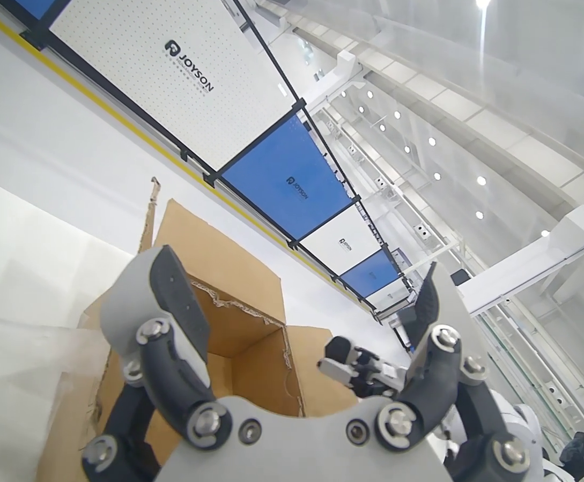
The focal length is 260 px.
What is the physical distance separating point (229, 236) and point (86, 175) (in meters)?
1.151

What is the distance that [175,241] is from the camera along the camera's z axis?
388 mm

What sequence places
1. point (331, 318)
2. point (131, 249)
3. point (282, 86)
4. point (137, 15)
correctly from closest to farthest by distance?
1. point (131, 249)
2. point (137, 15)
3. point (282, 86)
4. point (331, 318)

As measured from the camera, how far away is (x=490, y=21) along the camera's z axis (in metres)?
5.737

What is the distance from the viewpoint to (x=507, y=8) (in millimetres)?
5230

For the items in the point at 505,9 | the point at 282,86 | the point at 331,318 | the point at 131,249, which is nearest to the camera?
the point at 131,249

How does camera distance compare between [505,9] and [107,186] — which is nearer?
[107,186]

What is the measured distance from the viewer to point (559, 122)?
5.593 meters

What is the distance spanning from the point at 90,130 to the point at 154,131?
0.727 meters

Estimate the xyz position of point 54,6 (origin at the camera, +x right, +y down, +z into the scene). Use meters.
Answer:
(-1.423, -1.401, 1.466)

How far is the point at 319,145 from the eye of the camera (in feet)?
8.775

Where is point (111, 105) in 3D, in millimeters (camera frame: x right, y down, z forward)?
(-1357, -1016, 1946)

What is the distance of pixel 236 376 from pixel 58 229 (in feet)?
1.391

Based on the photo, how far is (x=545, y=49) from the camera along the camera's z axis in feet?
16.557

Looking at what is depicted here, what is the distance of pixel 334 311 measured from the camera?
3.673m

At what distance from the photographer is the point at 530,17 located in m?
4.938

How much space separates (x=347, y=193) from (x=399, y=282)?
127.57 inches

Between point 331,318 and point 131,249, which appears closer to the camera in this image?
point 131,249

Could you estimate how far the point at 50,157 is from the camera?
1234 mm

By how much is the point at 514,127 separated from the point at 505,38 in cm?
221.8

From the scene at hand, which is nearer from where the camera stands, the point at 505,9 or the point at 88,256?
the point at 88,256

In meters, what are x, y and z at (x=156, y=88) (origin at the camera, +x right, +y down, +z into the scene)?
(-1.013, -1.143, 1.948)

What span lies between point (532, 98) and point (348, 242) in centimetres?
665.6
